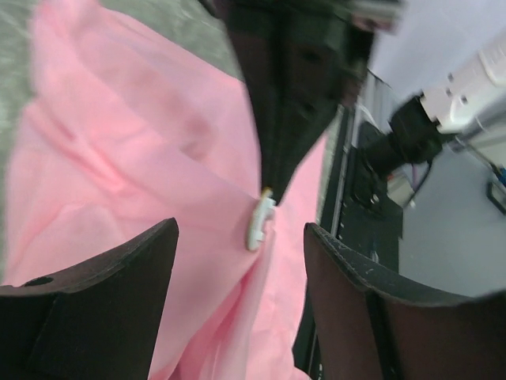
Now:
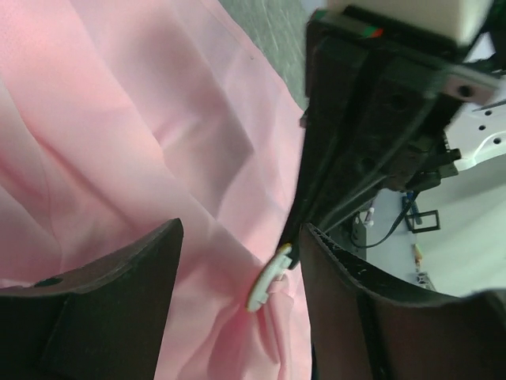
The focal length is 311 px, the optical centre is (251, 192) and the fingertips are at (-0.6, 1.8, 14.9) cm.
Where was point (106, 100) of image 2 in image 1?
[128, 125]
